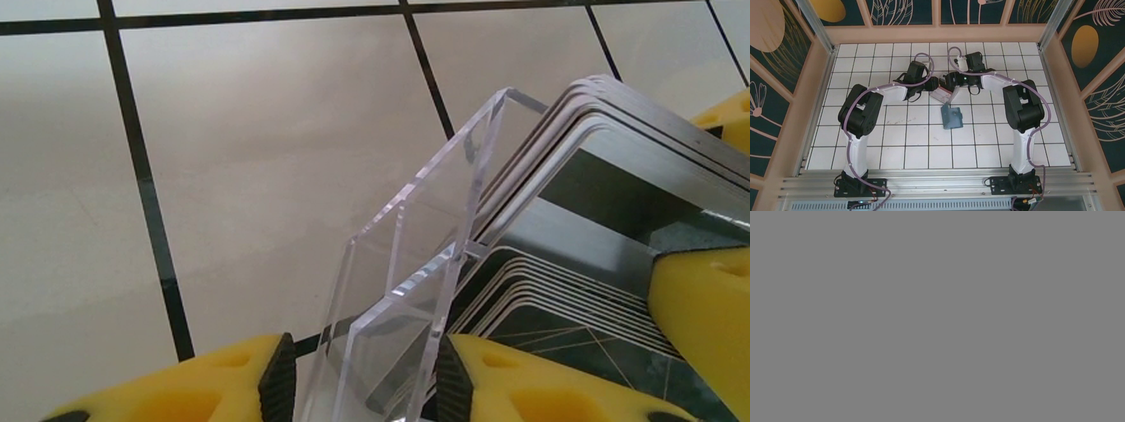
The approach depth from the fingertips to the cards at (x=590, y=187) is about 0.8 inches.
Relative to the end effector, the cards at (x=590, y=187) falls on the right.
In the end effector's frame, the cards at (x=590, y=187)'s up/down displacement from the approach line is 1.0 inches up.
